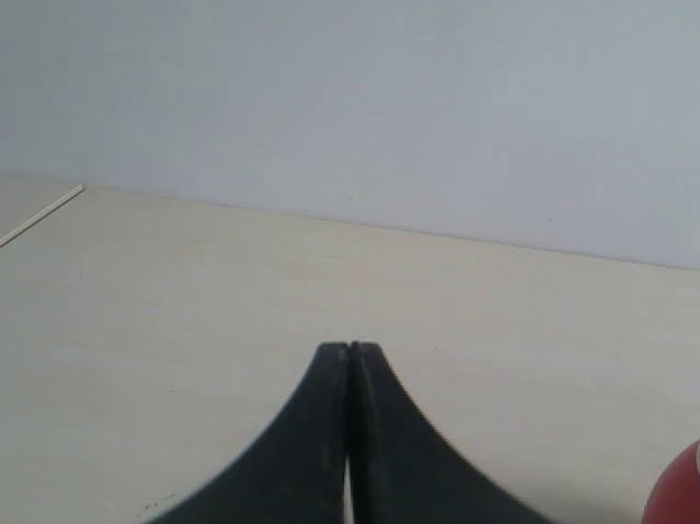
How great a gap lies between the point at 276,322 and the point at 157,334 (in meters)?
0.102

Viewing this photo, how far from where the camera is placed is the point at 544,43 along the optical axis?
1.842ft

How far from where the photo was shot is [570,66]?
0.572m

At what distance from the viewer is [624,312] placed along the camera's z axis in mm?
581

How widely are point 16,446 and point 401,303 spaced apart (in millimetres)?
337

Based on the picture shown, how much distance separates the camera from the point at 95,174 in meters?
0.698

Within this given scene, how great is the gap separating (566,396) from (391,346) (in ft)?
0.487

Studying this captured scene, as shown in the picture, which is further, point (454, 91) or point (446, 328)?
point (454, 91)

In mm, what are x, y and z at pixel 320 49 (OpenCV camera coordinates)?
(-33, -234, 586)

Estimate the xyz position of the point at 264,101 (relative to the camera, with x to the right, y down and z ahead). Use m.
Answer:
(-0.100, -0.188, 0.623)

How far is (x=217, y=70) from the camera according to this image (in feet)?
1.998

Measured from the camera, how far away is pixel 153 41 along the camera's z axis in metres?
0.598

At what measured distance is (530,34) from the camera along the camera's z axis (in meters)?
0.558

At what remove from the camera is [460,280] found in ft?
1.972

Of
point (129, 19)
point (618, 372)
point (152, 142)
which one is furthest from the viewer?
point (152, 142)

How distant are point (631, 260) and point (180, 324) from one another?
55.5 centimetres

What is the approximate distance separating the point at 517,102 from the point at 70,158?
553 millimetres

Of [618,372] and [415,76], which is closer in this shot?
[618,372]

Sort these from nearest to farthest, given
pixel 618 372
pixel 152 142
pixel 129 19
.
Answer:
pixel 618 372
pixel 129 19
pixel 152 142

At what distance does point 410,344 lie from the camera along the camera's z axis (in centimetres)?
48.9

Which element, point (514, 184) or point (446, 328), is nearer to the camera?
point (446, 328)

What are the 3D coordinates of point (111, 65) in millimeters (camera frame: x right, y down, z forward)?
(-275, -227, 617)

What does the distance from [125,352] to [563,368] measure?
372 millimetres
